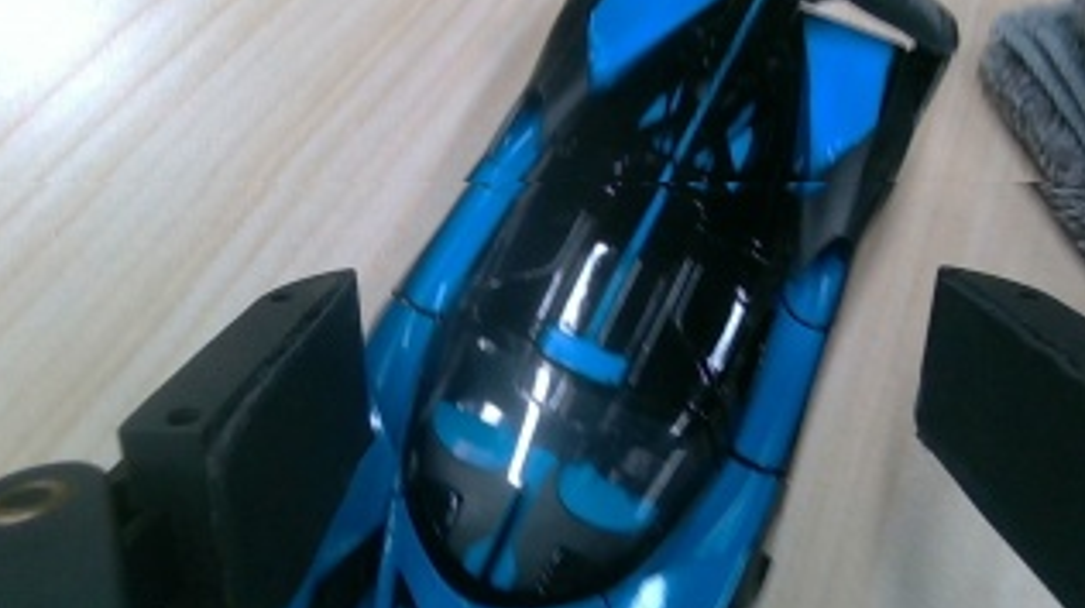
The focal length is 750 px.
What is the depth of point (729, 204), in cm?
10.5
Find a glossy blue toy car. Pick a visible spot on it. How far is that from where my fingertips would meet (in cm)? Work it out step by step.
Where the fingertips would meet: pixel (633, 314), depth ≈ 11.4 cm
Glossy blue toy car: pixel (599, 338), depth ≈ 9.7 cm
Forward = object depth - fingertip depth = 9.7 - 11.4 = -1.7 cm
Right of the fingertips ≈ -0.6 cm
Down from the fingertips ≈ 0.2 cm
Total distance = √(forward² + right² + down²) = √((-1.7)² + (-0.6)² + 0.2²) = 1.8 cm
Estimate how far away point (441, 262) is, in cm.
11.0
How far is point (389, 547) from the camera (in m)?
0.091
